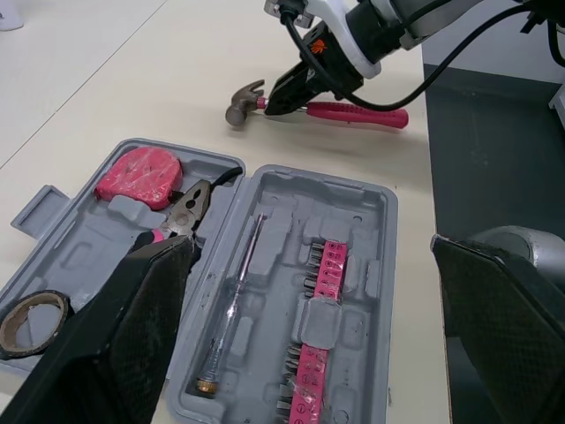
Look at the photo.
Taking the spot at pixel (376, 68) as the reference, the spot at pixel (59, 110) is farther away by 7.3 cm.
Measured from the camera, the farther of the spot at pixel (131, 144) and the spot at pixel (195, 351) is the spot at pixel (131, 144).
